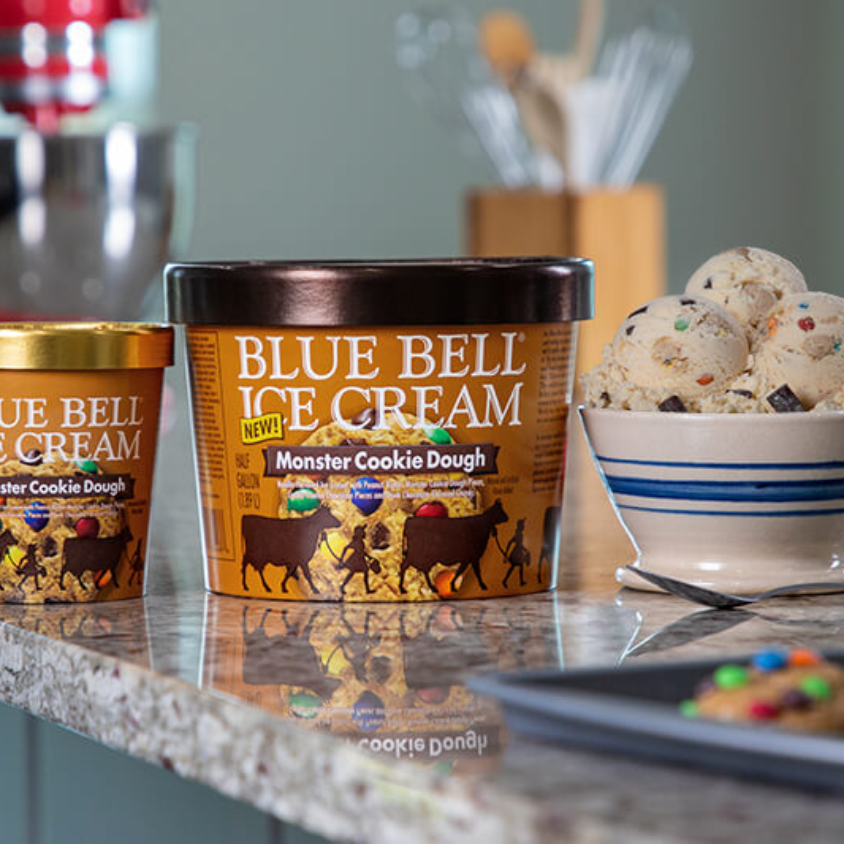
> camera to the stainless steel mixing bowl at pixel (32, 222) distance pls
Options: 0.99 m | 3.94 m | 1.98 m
1.98 m
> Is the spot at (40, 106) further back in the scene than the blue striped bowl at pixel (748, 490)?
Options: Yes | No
Yes
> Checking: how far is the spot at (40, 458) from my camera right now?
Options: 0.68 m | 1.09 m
1.09 m
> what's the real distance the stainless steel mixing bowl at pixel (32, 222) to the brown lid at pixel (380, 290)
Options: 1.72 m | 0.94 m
0.94 m
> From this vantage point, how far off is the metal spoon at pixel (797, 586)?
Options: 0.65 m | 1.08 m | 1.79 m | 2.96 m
1.08 m
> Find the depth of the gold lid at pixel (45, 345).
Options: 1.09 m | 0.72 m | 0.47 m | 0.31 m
1.09 m
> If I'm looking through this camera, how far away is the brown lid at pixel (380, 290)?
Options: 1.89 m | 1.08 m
1.08 m
